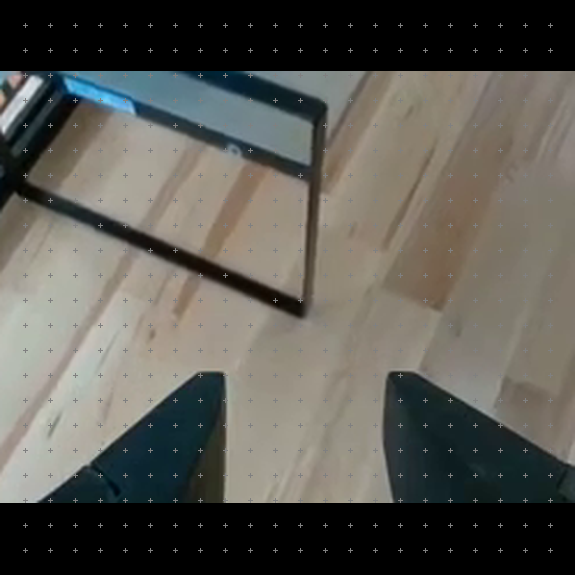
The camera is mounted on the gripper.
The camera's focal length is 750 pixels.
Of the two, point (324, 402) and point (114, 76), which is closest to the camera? The closer one is point (114, 76).
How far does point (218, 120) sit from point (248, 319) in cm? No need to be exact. Approximately 16 cm.
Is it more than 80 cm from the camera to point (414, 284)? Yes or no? no
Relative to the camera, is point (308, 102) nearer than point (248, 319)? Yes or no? yes
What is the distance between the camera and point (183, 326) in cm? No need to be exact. Roughly 43 cm.
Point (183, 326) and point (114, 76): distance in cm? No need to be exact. I get 17 cm.
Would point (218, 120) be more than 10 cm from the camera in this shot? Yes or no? yes
